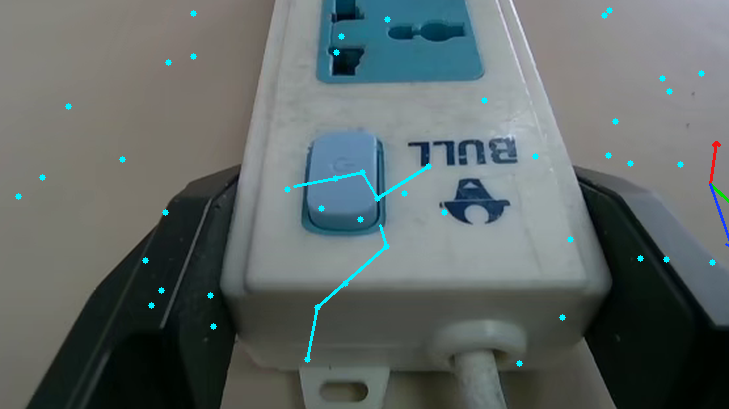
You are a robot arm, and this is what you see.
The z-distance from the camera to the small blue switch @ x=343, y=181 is 8.1cm.
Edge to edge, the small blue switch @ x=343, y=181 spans 1.2cm.
